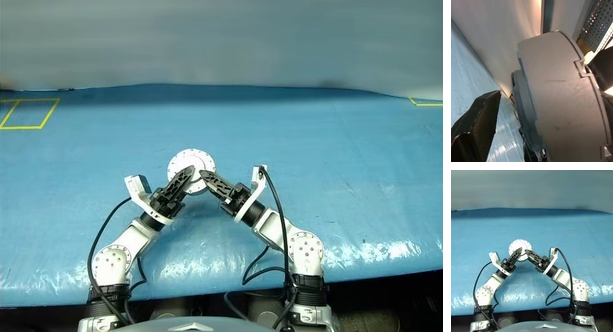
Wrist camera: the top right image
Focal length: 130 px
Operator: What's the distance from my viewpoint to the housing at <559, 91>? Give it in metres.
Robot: The depth of the housing at <559, 91> is 0.067 m.
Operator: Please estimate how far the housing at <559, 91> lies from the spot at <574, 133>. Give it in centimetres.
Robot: The straight-line distance between the housing at <559, 91> and the spot at <574, 133> is 2.1 cm.
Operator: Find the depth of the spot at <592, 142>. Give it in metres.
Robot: The camera sees the spot at <592, 142> at a depth of 0.064 m.
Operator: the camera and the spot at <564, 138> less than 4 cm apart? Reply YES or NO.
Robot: NO.
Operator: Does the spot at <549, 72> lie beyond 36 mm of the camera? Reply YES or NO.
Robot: YES.
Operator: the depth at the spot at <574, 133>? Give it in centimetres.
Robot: The distance between the lens and the spot at <574, 133> is 6.3 cm.
